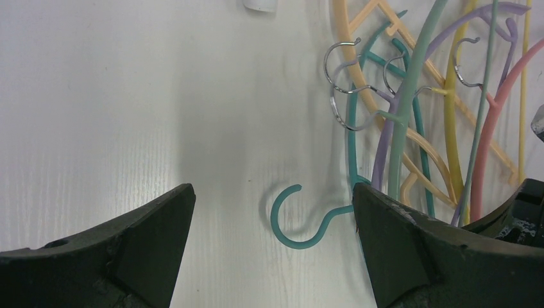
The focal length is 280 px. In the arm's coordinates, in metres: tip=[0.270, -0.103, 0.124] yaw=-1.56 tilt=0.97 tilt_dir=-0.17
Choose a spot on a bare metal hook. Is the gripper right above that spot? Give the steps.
Bare metal hook: pixel (471, 41)
Where the gripper would land: (243, 182)
Gap right in the picture ≈ 0.271 m
Gap up in the picture ≈ 0.163 m
Picture right, in the arm's axes = (cos(yaw), sin(yaw)) = (cos(-1.56), sin(-1.56)) = (0.011, -1.000)
Picture up, in the arm's axes = (-sin(yaw), cos(yaw)) = (1.000, 0.011)
Move = gap right × picture right + gap up × picture up = 0.271 × (0.011, -1.000) + 0.163 × (1.000, 0.011) = (0.166, -0.269) m
Goal = tip + move = (0.270, -0.103) + (0.166, -0.269) = (0.436, -0.372) m
Length of the move = √(0.166² + (-0.269)²) = 0.316 m
Lined up (within 0.02 m)? 0.316 ≥ 0.02, so no
